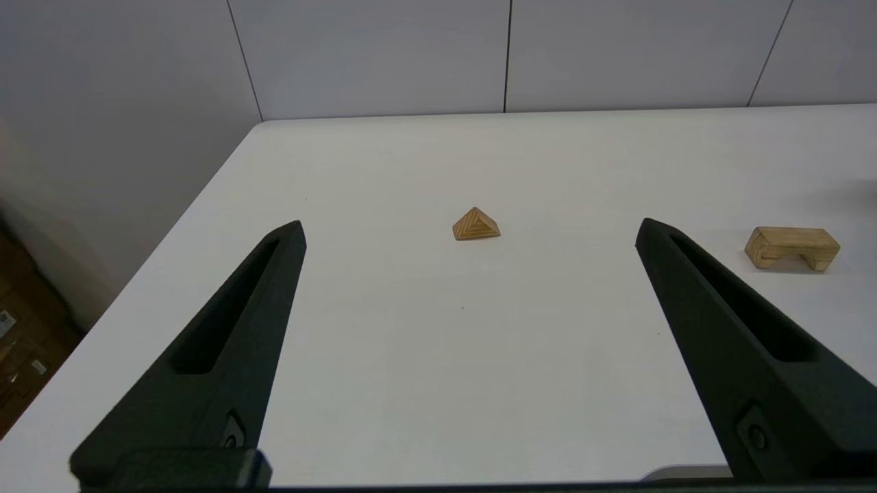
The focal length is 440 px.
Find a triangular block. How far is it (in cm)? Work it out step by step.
Location: (476, 226)
Edge pixels: (454, 225), (493, 220)
Size in the image = √((493 − 454)² + (225 − 220)²) = 39 px
Physical size ≈ 4.2 cm
Depth = focal length × physical size ÷ size in the image = 440 × 4.2 ÷ 39 = 47.4 cm
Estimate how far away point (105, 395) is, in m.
0.327
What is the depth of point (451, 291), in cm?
40.4
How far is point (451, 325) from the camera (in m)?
0.373
